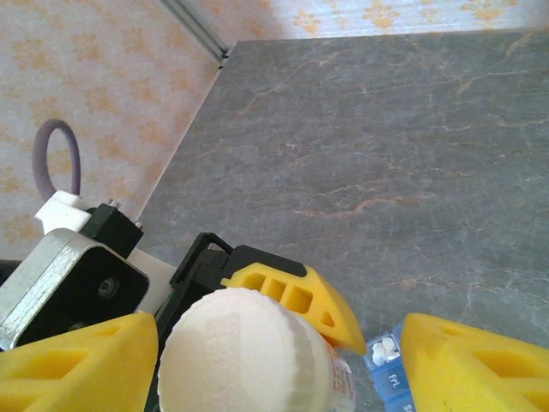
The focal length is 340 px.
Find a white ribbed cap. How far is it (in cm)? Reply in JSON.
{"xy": [237, 355], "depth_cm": 8.3}
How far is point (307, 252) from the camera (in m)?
0.458
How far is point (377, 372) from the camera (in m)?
0.341
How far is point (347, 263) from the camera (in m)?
0.422
